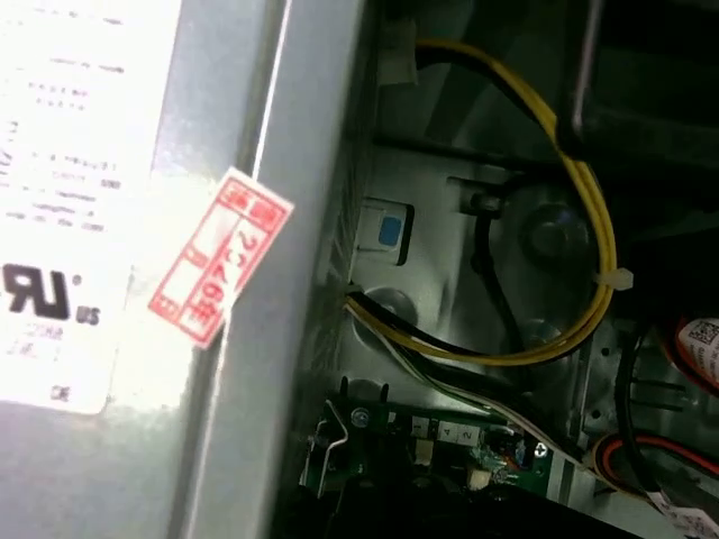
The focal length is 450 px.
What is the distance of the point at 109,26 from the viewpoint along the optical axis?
4.0 centimetres

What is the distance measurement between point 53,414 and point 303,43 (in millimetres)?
40

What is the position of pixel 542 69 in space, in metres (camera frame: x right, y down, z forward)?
(0.043, -0.049, 0.104)

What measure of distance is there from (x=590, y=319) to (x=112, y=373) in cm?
11.7

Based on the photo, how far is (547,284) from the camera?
0.19m

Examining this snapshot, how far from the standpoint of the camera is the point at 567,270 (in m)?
0.19

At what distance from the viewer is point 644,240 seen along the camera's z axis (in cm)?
17.0

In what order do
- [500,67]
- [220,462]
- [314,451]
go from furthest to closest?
[314,451], [500,67], [220,462]

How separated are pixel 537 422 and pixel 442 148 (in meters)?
0.12

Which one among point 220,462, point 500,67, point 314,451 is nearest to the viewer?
point 220,462

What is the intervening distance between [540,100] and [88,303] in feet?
0.33

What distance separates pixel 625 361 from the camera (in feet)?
0.41

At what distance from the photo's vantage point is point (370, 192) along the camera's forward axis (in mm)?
194

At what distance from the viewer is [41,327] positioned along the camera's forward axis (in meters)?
0.04

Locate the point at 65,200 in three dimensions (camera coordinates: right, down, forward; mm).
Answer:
(-27, -7, 40)

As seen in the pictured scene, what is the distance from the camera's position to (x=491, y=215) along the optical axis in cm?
19.2

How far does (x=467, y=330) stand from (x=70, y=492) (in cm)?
16.8

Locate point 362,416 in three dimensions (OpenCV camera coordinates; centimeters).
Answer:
(0.1, 5.6, 17.8)

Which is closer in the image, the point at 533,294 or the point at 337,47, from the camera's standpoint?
the point at 337,47

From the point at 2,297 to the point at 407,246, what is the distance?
163mm

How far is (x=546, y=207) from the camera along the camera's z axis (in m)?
0.19

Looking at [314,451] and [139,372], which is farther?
[314,451]

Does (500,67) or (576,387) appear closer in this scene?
(500,67)
